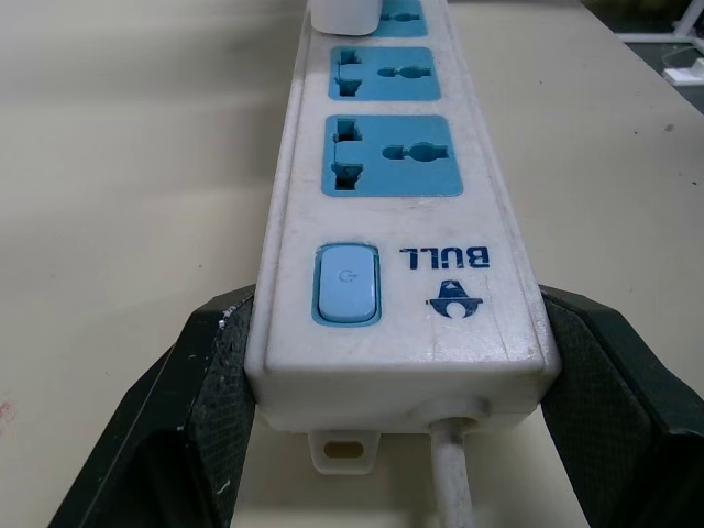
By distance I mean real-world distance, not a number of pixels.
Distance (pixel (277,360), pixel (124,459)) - 2.7 centimetres.
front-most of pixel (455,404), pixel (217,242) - Pixel (455,404).
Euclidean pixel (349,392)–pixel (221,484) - 2.5 centimetres.
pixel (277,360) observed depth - 7.4 centimetres.
